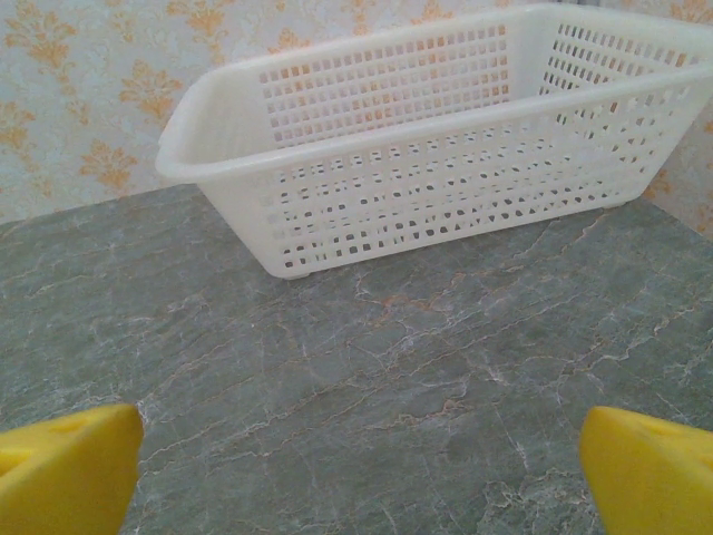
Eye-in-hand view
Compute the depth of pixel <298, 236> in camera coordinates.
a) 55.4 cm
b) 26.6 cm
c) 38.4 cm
b)
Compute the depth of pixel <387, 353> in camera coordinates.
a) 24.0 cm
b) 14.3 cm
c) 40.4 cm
a)
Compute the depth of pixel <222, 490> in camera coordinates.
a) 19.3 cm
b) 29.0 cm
a)
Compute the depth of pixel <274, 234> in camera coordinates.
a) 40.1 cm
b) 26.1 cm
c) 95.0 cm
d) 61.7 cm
b)
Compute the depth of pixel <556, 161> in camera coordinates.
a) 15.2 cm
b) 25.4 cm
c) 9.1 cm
b)
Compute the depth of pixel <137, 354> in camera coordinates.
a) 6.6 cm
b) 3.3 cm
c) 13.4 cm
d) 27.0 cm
d)
